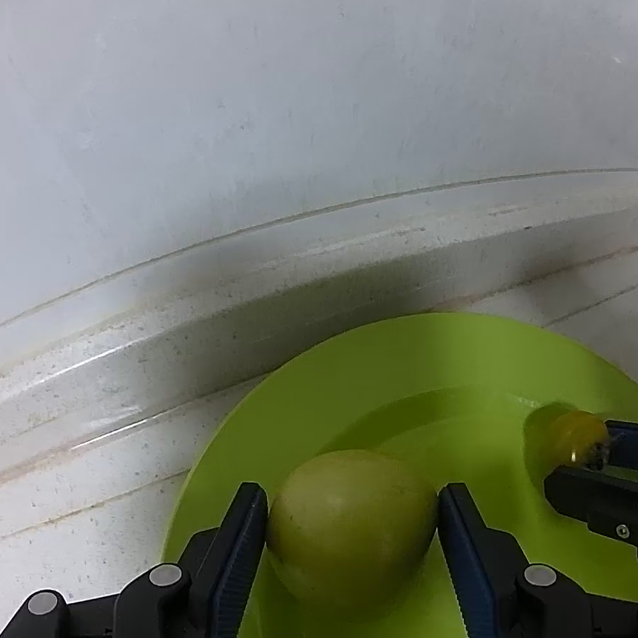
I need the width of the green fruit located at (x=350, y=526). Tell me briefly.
Probably around 0.038 metres.

